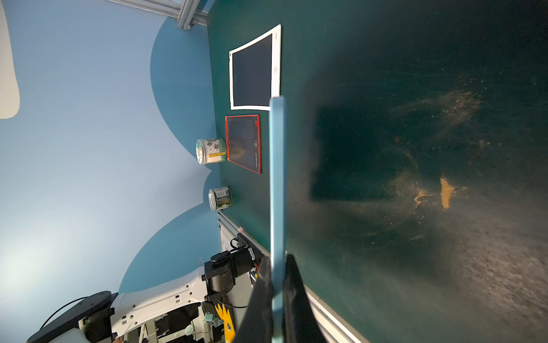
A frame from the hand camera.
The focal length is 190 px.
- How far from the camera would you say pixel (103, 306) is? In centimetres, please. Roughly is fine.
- 40 centimetres
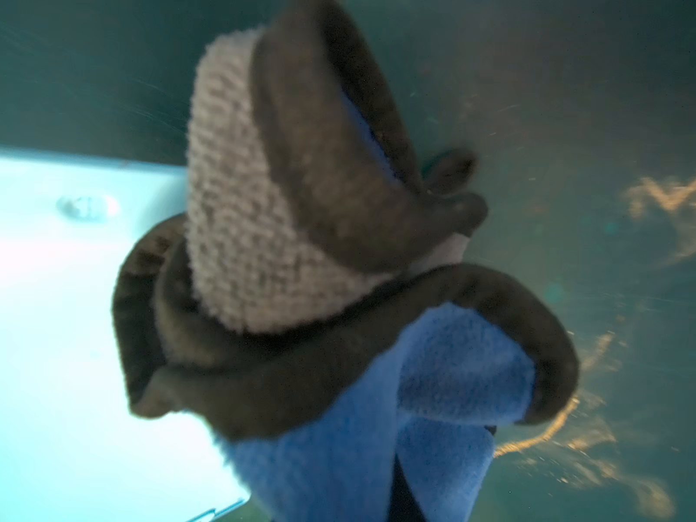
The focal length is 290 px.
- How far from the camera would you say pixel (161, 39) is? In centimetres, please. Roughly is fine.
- 14 centimetres
